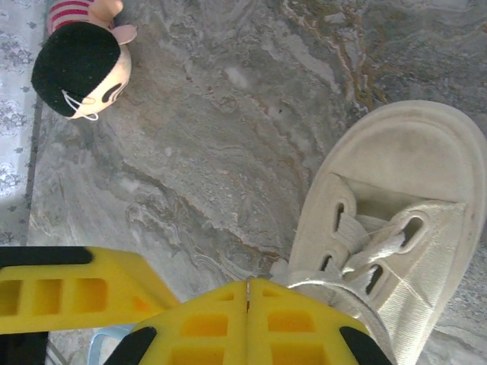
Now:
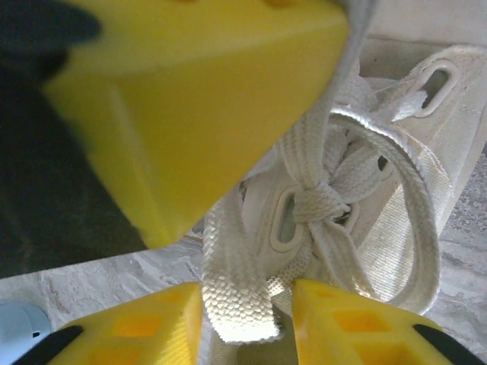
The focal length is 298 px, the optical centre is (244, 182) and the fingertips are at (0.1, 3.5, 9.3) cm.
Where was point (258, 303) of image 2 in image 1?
out of view
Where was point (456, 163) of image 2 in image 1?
[433, 288]
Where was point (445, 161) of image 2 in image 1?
[422, 288]
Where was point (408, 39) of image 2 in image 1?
[392, 190]
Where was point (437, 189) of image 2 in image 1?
[415, 309]
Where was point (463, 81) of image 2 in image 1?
[435, 227]
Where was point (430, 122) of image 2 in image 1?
[408, 258]
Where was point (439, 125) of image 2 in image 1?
[414, 260]
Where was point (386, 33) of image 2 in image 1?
[376, 183]
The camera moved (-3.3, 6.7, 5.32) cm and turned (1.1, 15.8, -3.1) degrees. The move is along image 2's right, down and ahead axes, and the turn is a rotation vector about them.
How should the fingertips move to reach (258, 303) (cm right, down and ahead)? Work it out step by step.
Same point in image 1: out of view, so can't triangulate
Depth: about 8.1 cm
Right of the camera = (x - centre x) * depth / focal length = (258 - 244) * 8.1 / 298 = 0.4 cm
Down from the camera = (y - centre y) * depth / focal length = (303 - 182) * 8.1 / 298 = 3.3 cm
Offset = (right, down, depth) - fingertips = (0.4, 3.3, 8.1) - (0.1, 3.5, 9.3) = (0.3, -0.2, -1.2) cm
Would closing now pinch that exact spot? yes
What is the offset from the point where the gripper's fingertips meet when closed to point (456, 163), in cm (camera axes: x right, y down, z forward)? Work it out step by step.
Same point in image 1: (433, 288)
Lens distortion: small
Without the rotation = (433, 288) rotated by (-1.1, -15.8, 3.1) degrees = (328, 289)
Shift in x = 328 - 456 = -128 px
Pixels from centre = 328 - 244 = 84 px
Depth = (focal length * move right - pixels from centre * move ahead) / shift = (298 * (-3.3) - 84 * 5.32) / (-128) = (-983.4 - 446.88) / (-128) = -1430.28 / (-128) = 11.2 cm
Right of the camera: about 8.1 cm
Down from the camera: about -0.8 cm
Offset = (right, down, depth) - fingertips = (8.1, -0.8, 11.2) - (0.1, 3.5, 9.3) = (8.0, -4.3, 1.9) cm
Would closing now pinch that exact spot? no
